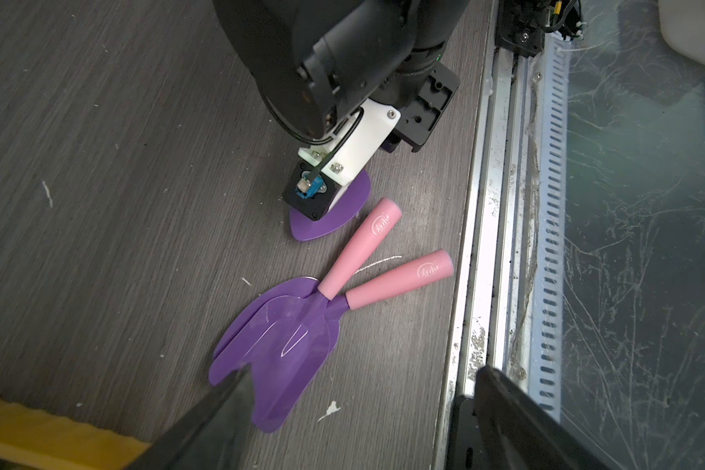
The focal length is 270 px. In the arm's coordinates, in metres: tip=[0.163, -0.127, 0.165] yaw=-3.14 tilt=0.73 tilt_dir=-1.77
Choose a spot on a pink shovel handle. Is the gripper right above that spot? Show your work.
Pink shovel handle: pixel (383, 217)
Where the gripper would land: (329, 338)
Offset right in the image: about 0.044 m
Offset up in the image: about 0.097 m
Image right, in the arm's axes = (cos(yaw), sin(yaw)) = (cos(-3.14), sin(-3.14)) = (-1.000, -0.002)
Image up, in the arm's axes = (-sin(yaw), cos(yaw)) = (0.002, -1.000)
Move = offset right * image right + offset up * image up = 0.044 * (-1.000, -0.002) + 0.097 * (0.002, -1.000) = (-0.044, -0.097) m
Goal = tip + move = (0.163, -0.127) + (-0.044, -0.097) = (0.119, -0.224) m
Length of the move = sqrt((-0.044)^2 + (-0.097)^2) = 0.107 m
Lined up (within 0.02 m)? 0.107 >= 0.02, so no
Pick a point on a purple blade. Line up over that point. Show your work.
Purple blade: pixel (305, 229)
Where the gripper would land: (329, 338)
Offset right in the image: about -0.024 m
Offset up in the image: about 0.089 m
Image right, in the arm's axes = (cos(yaw), sin(yaw)) = (cos(-3.14), sin(-3.14)) = (-1.000, -0.002)
Image up, in the arm's axes = (-sin(yaw), cos(yaw)) = (0.002, -1.000)
Move = offset right * image right + offset up * image up = -0.024 * (-1.000, -0.002) + 0.089 * (0.002, -1.000) = (0.024, -0.089) m
Goal = tip + move = (0.163, -0.127) + (0.024, -0.089) = (0.187, -0.216) m
Length of the move = sqrt(0.024^2 + (-0.089)^2) = 0.092 m
Lined up before the move (within 0.02 m)? 0.092 >= 0.02, so no
